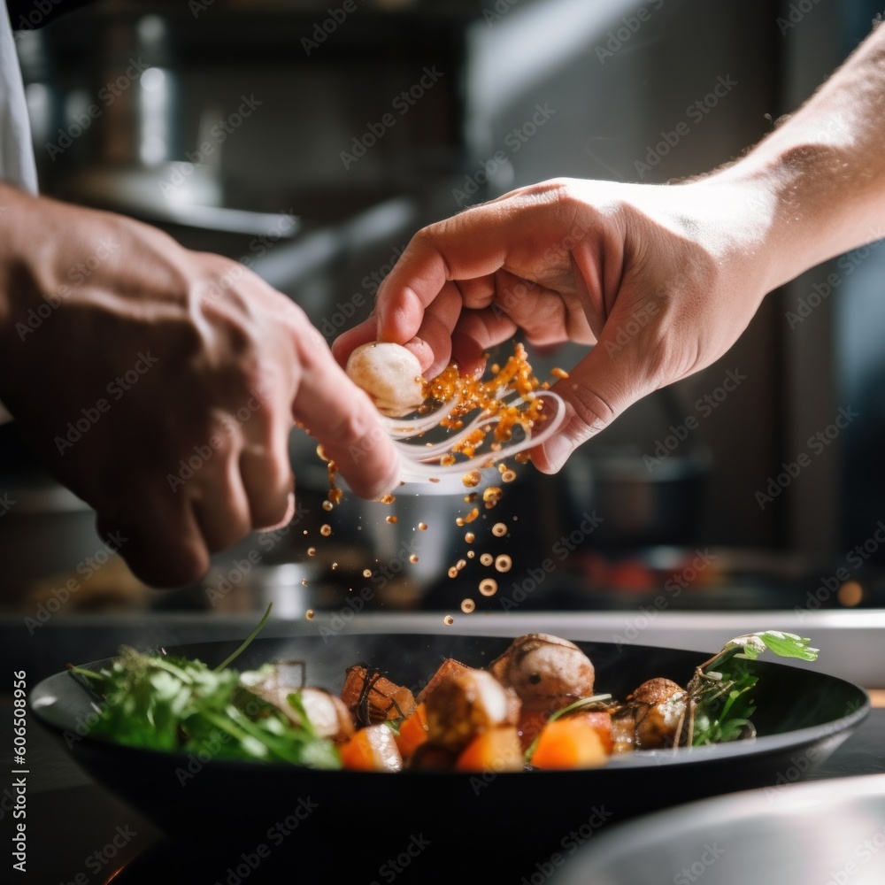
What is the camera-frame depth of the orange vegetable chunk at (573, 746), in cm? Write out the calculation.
Edge pixels: (531, 755), (607, 755)
Actual size parallel to the image plane ≈ 2.1 cm
Apparent size = 607 - 531 = 76 px
Focal length ≈ 1350 px
Distance from the camera = focal length · actual size / apparent size = 1350 · 2.1 / 76 = 37.3 cm
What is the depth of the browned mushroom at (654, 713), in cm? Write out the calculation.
Edge pixels: (657, 677), (657, 748)
Actual size parallel to the image plane ≈ 2.2 cm
Apparent size = 748 - 677 = 71 px
Distance from the camera = focal length · actual size / apparent size = 1350 · 2.2 / 71 = 41.8 cm
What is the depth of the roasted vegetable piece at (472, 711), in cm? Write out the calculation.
Edge pixels: (425, 708), (520, 708)
Actual size parallel to the image plane ≈ 2.6 cm
Apparent size = 520 - 425 = 95 px
Distance from the camera = focal length · actual size / apparent size = 1350 · 2.6 / 95 = 36.9 cm
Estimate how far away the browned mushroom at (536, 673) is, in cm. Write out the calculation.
Edge pixels: (490, 671), (594, 671)
Actual size parallel to the image plane ≈ 3.4 cm
Apparent size = 594 - 490 = 104 px
Distance from the camera = focal length · actual size / apparent size = 1350 · 3.4 / 104 = 44.1 cm
